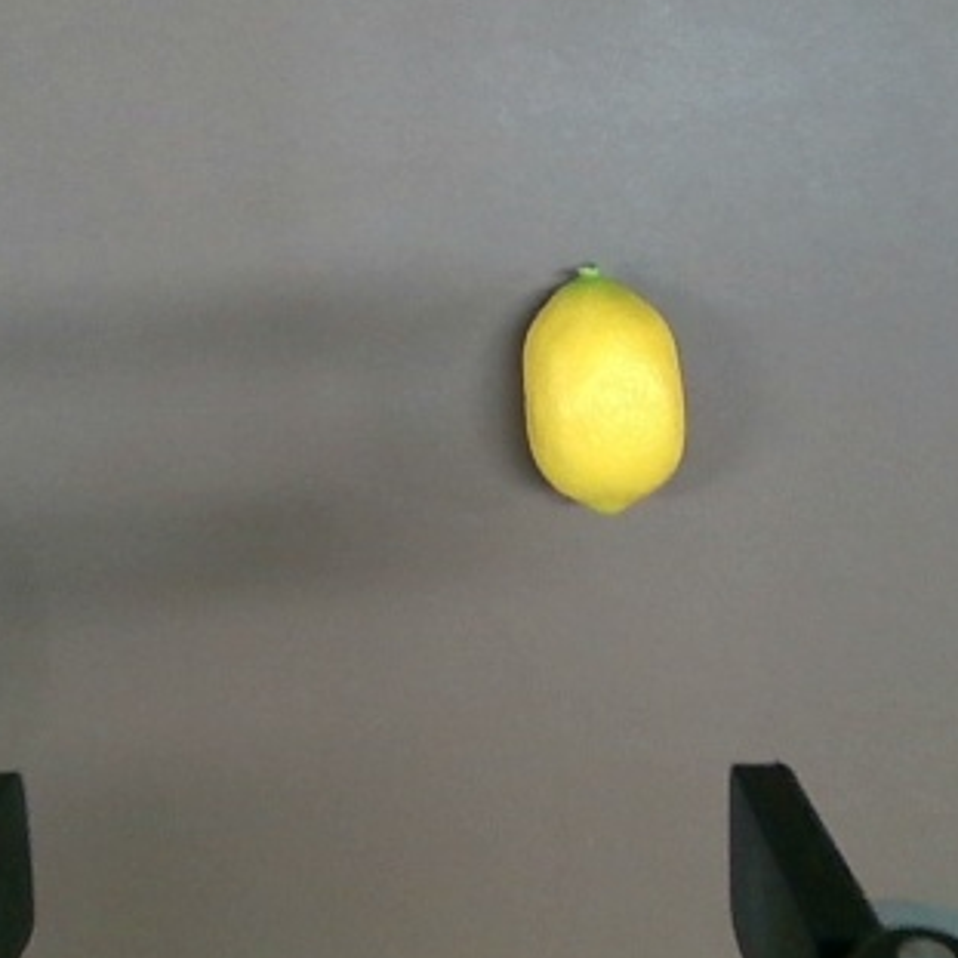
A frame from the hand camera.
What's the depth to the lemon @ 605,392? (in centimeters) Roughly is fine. 43
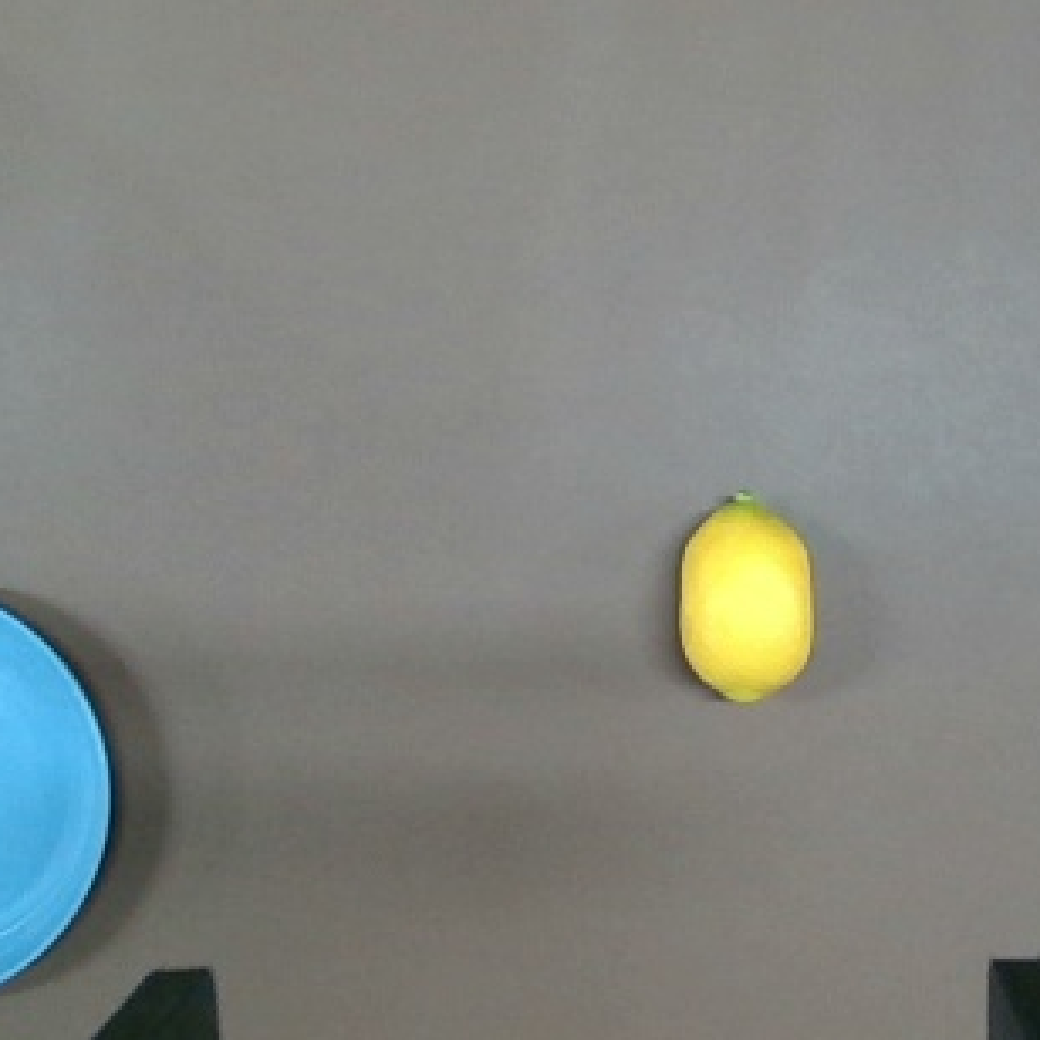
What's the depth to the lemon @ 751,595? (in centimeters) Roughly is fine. 56
